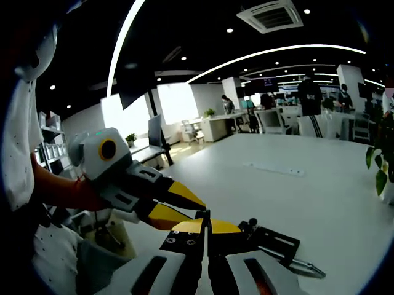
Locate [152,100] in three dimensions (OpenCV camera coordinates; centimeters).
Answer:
(-39.6, -44.9, 91.1)

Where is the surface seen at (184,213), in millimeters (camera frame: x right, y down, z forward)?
(-62, 186, 399)

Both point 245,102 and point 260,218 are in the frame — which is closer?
point 260,218

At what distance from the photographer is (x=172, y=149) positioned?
4481mm

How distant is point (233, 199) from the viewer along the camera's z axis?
41.5 cm

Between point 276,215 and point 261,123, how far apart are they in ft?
6.671

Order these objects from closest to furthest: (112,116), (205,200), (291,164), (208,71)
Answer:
(205,200), (291,164), (112,116), (208,71)

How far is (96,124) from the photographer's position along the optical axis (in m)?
2.948

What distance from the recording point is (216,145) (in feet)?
3.433

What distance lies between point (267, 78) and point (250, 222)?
3.178 m

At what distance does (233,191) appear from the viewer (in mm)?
457

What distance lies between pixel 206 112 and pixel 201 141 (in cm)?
110.9

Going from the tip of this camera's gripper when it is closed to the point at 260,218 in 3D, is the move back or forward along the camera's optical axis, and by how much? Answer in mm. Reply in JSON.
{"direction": "forward", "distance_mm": 180}

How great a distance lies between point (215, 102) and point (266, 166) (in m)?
6.027

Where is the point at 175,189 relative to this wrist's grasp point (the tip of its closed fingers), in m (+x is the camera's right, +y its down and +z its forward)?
(-0.039, -0.019, 0.036)

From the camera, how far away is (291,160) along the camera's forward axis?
54.2cm

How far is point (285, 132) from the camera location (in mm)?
1750

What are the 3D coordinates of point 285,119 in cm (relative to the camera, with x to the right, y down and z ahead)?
(167.3, -76.1, 218.1)

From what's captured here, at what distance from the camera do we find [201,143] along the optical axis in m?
4.307

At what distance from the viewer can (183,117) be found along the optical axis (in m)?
4.991

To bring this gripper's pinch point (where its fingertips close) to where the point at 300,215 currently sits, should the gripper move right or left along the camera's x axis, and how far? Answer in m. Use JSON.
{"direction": "right", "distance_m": 0.262}

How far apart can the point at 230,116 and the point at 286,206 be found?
3714mm

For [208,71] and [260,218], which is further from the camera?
[208,71]

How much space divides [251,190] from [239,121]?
4.228 m

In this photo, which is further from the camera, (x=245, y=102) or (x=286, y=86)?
(x=286, y=86)

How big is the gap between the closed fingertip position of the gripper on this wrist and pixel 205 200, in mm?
332

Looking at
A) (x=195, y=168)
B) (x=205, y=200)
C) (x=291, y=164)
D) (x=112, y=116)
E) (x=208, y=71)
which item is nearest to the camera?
(x=205, y=200)
